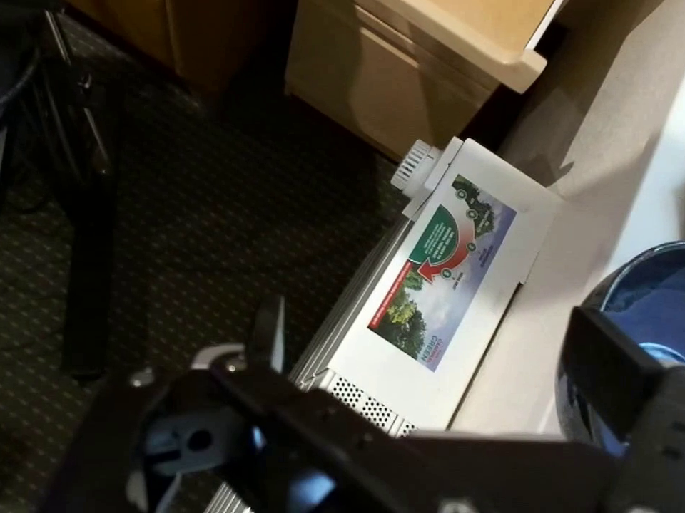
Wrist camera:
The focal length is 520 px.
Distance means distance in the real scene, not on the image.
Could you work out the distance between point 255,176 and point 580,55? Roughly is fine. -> 69 centimetres
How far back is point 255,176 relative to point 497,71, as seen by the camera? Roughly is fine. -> 64 centimetres
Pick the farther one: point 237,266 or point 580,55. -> Point 237,266
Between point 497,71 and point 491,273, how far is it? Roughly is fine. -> 21 centimetres
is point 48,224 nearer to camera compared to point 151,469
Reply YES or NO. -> NO
